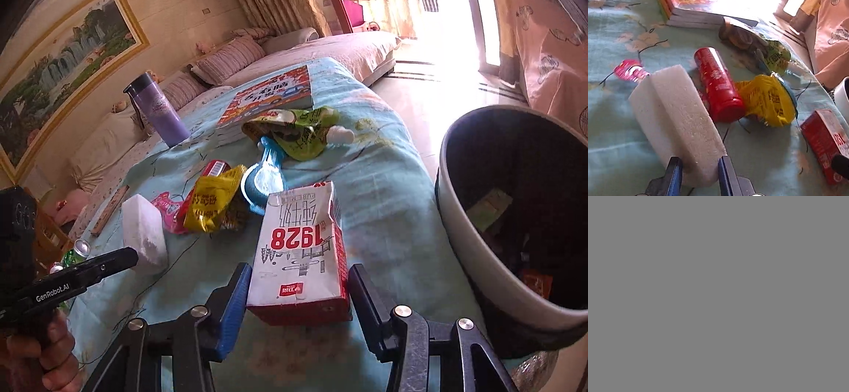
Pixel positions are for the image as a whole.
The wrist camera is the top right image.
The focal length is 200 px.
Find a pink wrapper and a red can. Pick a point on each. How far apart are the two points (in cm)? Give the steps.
Pink wrapper: at (628, 69), depth: about 17.7 cm
Red can: at (719, 85), depth: about 18.8 cm
Difference in the image plane: about 8.6 cm
Depth difference = 18.8 - 17.7 = 1.1 cm
Straight-line distance = sqrt(difference in the image plane^2 + depth difference^2) = sqrt(8.6^2 + 1.1^2) = 8.7 cm
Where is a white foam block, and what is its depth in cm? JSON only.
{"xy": [675, 110], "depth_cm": 12.9}
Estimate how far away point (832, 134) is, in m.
0.18
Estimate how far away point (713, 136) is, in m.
0.13
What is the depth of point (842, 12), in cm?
108.9
